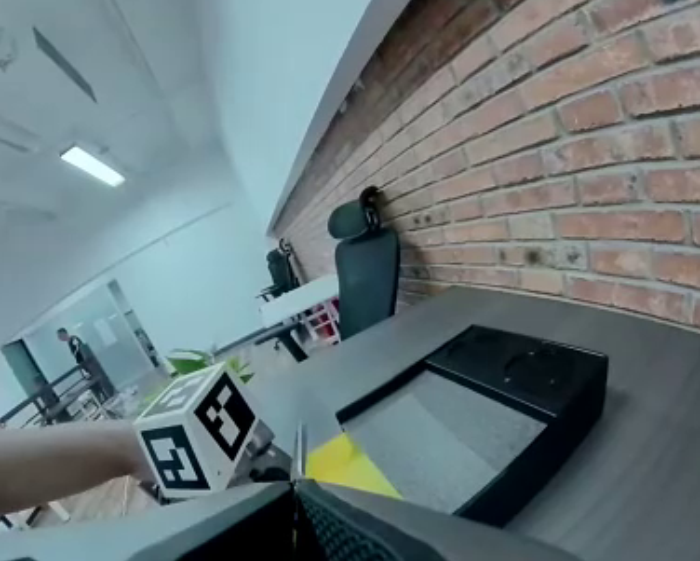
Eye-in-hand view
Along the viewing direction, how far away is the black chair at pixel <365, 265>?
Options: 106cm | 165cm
106cm
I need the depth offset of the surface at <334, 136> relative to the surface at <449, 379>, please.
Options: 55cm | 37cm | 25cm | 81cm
81cm
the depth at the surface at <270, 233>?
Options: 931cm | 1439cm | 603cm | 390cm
390cm
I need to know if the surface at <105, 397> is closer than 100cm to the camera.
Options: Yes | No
No
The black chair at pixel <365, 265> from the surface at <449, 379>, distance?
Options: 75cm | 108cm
75cm
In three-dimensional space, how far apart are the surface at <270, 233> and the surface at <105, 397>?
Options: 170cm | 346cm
346cm
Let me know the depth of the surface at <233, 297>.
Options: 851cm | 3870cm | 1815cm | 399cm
399cm
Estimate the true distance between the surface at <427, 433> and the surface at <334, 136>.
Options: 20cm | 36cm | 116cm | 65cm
116cm
